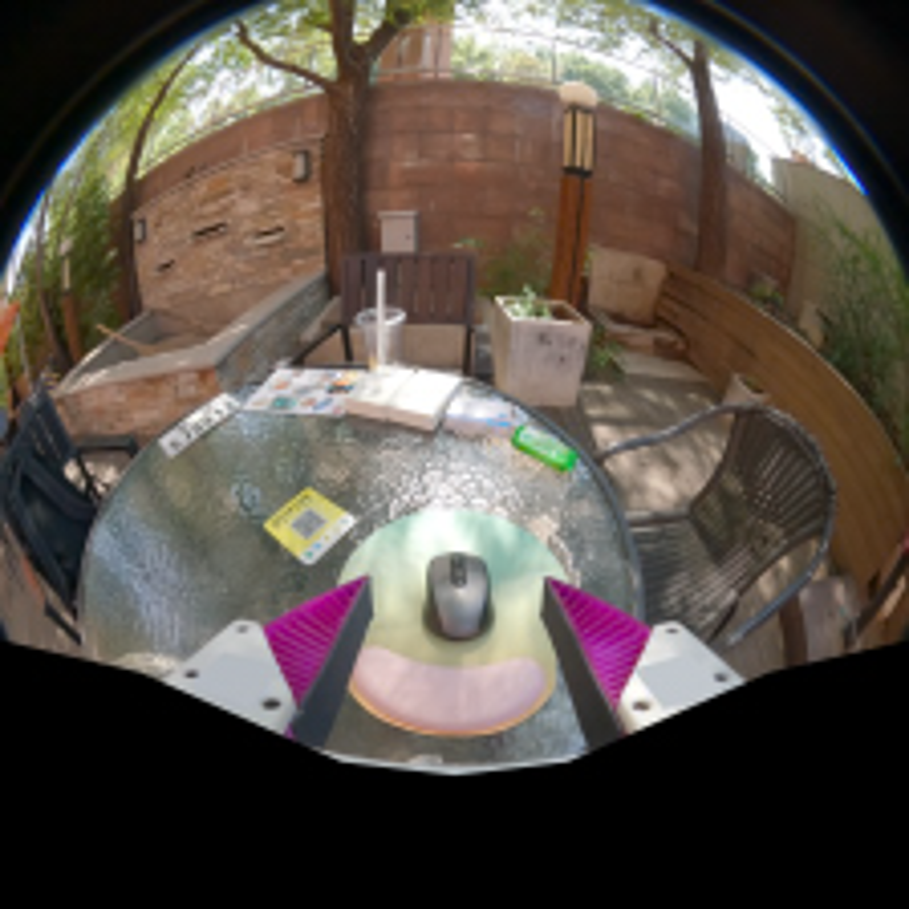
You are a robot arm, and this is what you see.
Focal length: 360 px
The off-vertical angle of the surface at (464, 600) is 84°.
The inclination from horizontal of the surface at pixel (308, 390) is 1°.
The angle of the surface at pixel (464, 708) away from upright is 79°.
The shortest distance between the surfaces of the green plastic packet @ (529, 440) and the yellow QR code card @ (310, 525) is 0.238 metres.
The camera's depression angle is 40°.
